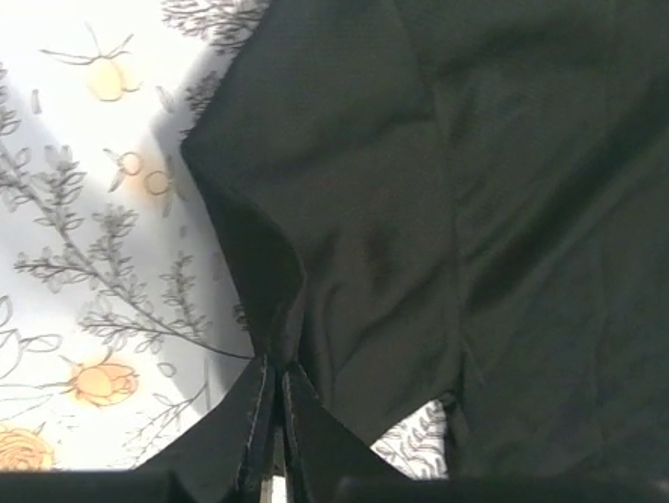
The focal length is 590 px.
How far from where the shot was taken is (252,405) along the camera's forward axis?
0.349 feet

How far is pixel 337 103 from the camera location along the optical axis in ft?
0.578

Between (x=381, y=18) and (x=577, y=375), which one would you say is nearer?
(x=381, y=18)

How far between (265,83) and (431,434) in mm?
173

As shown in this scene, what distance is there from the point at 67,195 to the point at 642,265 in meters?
0.250

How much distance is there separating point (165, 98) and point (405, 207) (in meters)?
0.086

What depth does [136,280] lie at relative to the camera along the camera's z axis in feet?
0.568

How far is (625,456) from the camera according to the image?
34.1cm

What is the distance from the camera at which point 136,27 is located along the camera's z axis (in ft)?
0.490

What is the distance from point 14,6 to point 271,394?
0.107m

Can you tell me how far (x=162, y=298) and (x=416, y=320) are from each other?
0.305 feet

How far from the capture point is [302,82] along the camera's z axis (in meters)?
0.169

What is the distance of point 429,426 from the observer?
0.854ft

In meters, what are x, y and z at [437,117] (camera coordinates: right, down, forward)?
(0.032, -0.043, 0.197)

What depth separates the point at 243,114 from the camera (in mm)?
166

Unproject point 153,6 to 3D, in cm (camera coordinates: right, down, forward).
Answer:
(-4.6, -6.1, 14.9)

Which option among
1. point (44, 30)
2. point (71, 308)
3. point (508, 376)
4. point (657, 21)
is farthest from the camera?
point (508, 376)

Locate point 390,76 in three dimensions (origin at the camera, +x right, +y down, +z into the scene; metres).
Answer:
(0.016, -0.051, 0.181)

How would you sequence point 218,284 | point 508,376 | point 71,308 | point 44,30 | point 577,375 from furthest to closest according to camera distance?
point 577,375, point 508,376, point 218,284, point 71,308, point 44,30

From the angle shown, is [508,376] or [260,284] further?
[508,376]

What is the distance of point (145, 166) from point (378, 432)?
0.136m

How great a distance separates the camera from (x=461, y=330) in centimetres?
23.4
